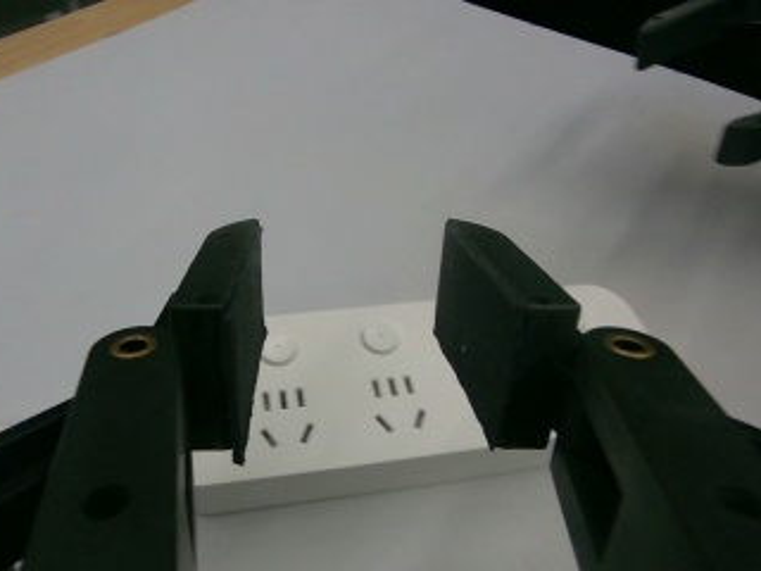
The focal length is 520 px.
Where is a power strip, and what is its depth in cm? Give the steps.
Position in the image: (362, 427)
Endpoints: (348, 311), (373, 490)
Size in pixels = sqrt((373 - 348)^2 + (490 - 311)^2) = 181 px
Real size ≈ 7.1 cm
Depth = focal length * real size / size in pixels = 520 * 7.1 / 181 = 20.4 cm
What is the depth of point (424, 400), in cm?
19.6
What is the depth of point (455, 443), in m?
0.19
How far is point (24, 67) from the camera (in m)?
0.41
